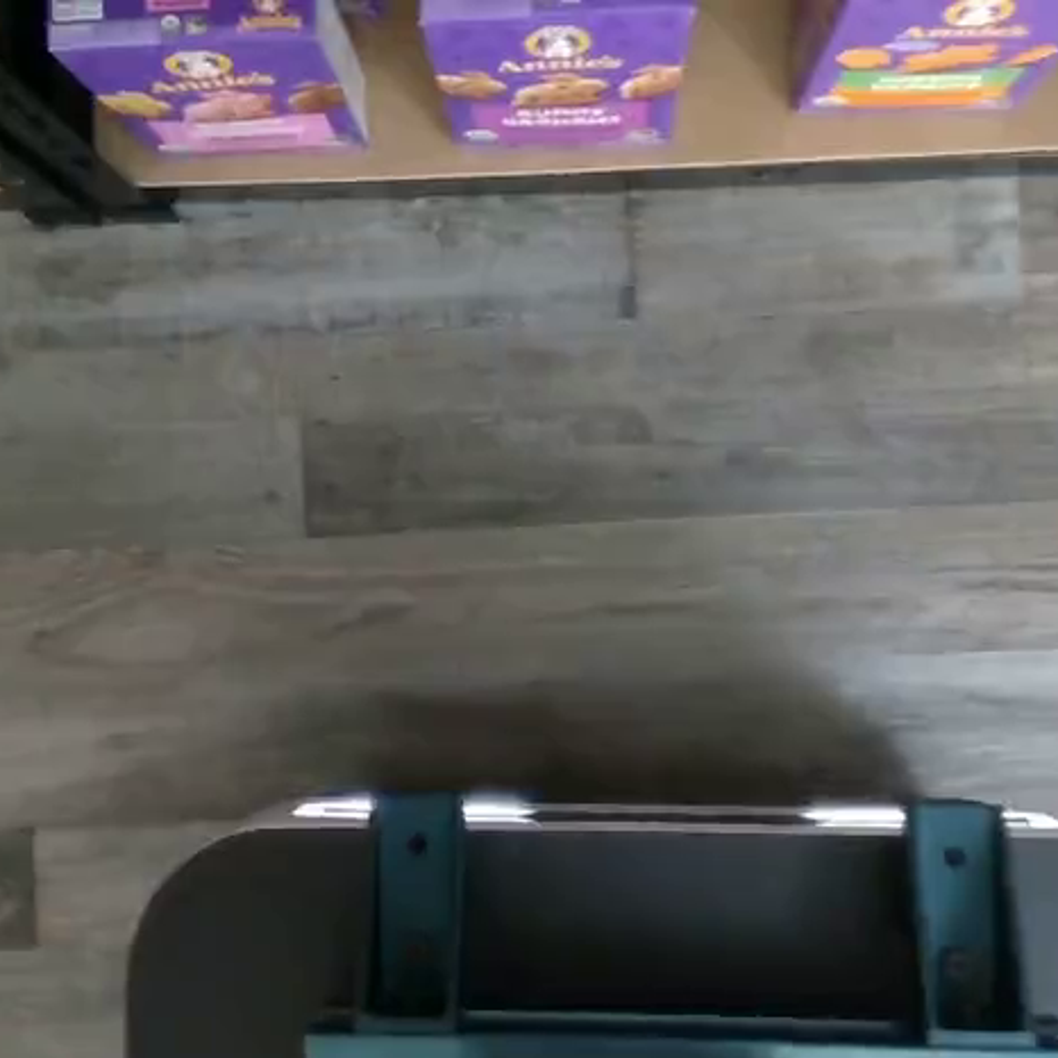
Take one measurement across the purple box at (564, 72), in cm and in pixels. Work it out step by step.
Physical size ≈ 13.6 cm
Edges: (437, 72), (682, 72)
Size in pixels = 682 − 437 = 245 px
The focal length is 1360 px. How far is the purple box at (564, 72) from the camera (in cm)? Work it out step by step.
Depth = focal length × physical size / size in pixels = 1360 × 13.6 / 245 = 75.5 cm
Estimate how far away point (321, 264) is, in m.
0.969
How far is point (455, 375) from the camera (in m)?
0.962
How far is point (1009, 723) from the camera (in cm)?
93.8
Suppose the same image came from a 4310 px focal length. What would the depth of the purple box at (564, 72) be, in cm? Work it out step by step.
Depth = focal length × physical size / size in pixels = 4310 × 13.6 / 245 = 239.2 cm
